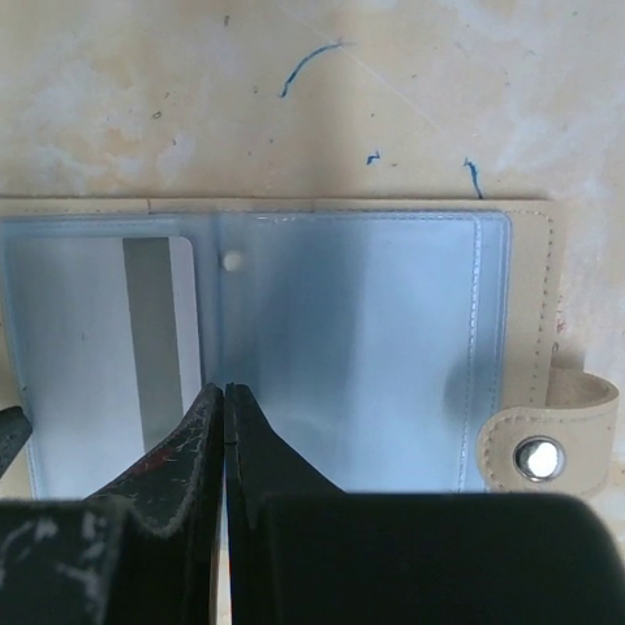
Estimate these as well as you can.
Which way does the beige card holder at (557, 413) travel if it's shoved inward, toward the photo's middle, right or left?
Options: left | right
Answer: left
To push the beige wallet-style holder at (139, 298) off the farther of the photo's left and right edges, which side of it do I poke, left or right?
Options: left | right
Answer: left
